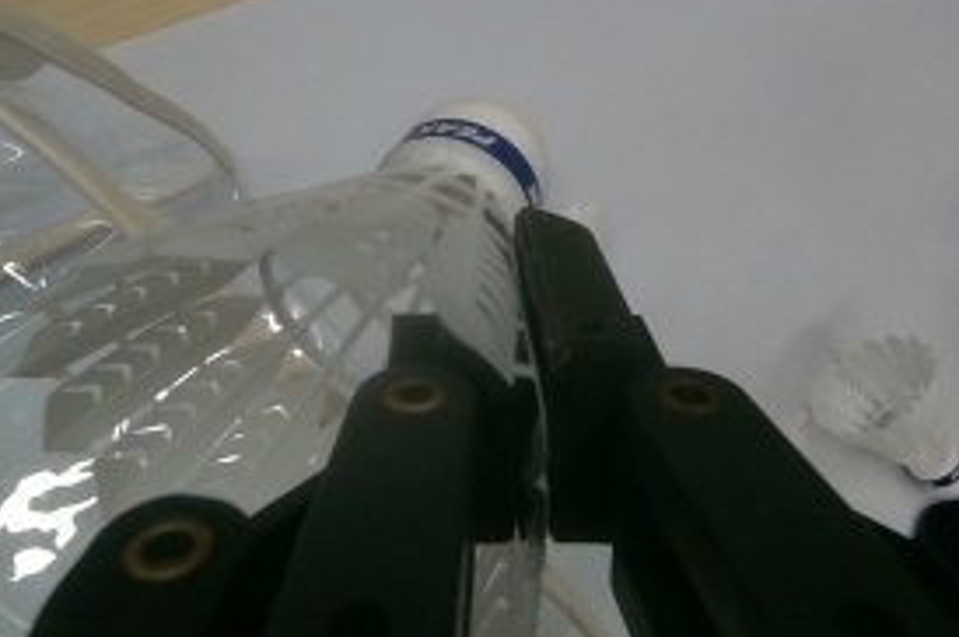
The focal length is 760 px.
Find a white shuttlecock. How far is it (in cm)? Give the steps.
Position in the image: (859, 407)
Edges: (881, 452), (933, 357)
Apparent size = √((933 − 881)² + (452 − 357)²) = 108 px
Real size ≈ 5.2 cm
Depth = focal length × real size ÷ apparent size = 760 × 5.2 ÷ 108 = 36.6 cm
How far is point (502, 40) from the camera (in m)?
0.436
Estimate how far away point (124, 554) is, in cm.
5.7
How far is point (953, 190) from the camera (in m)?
0.463
